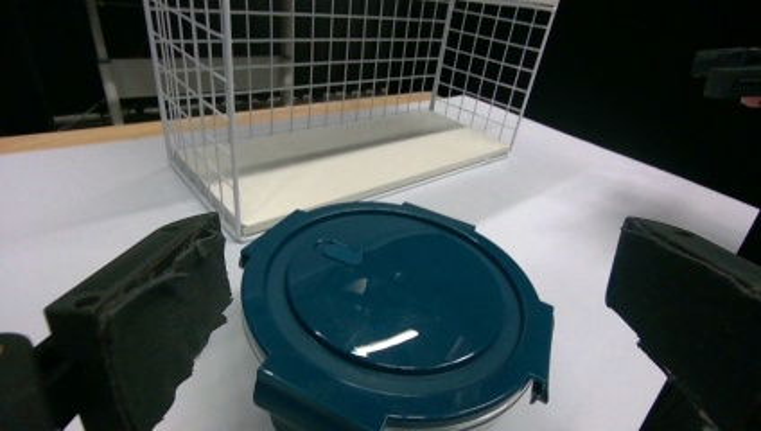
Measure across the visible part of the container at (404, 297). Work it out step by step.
Real span ~ 14.1 cm
Opposite edges: (244, 316), (553, 316)
Apparent span = 553 - 244 = 309 px
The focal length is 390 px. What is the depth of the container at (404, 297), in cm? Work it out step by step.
Distance from the camera = focal length * real span / apparent span = 390 * 14.1 / 309 = 17.8 cm
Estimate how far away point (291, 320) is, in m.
0.162
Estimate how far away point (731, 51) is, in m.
0.385
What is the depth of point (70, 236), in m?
0.289
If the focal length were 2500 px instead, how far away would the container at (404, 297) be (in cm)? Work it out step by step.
Distance from the camera = focal length * real span / apparent span = 2500 * 14.1 / 309 = 114.1 cm
